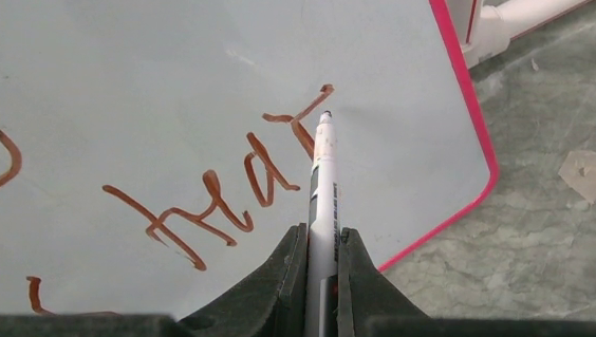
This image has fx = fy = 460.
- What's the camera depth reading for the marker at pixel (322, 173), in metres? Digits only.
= 0.156
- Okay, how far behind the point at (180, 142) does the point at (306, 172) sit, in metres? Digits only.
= 0.034
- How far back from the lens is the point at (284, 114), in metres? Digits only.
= 0.188
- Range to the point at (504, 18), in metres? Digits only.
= 0.296
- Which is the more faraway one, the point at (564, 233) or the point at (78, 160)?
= point at (564, 233)
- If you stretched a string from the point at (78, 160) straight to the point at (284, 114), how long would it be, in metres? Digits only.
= 0.077
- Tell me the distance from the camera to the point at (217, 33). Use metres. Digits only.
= 0.157
